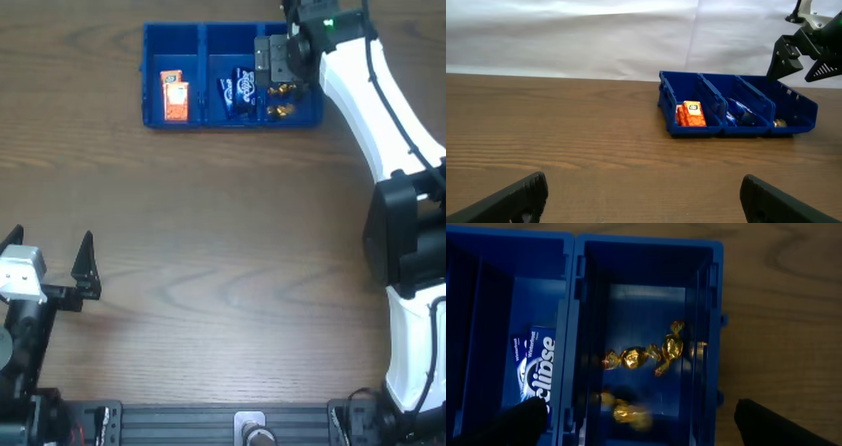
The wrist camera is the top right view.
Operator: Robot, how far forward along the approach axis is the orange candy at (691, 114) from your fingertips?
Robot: 28.8cm
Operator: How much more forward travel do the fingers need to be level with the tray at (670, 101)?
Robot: 29.4cm
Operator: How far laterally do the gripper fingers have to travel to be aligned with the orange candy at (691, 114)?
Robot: 8.4cm right
